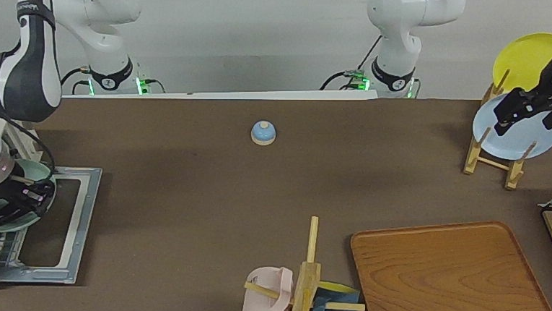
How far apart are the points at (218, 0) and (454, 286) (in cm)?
129.9
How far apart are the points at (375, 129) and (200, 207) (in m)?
0.516
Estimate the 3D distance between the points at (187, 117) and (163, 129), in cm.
7.7
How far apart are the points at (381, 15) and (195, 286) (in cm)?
80.3
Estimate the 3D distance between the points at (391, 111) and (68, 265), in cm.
89.6
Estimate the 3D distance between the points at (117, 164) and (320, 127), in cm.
53.4
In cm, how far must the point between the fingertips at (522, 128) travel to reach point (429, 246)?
31.9
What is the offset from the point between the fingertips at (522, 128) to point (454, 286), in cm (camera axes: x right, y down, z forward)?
-4.9, 31.0, 15.0
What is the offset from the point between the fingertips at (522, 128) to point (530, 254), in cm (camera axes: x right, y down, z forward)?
14.2, 25.2, 20.1
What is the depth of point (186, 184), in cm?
107.2
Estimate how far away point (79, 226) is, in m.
0.962
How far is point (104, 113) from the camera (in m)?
1.206
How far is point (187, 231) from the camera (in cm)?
99.6
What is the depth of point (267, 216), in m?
1.024
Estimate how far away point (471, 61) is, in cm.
195.4
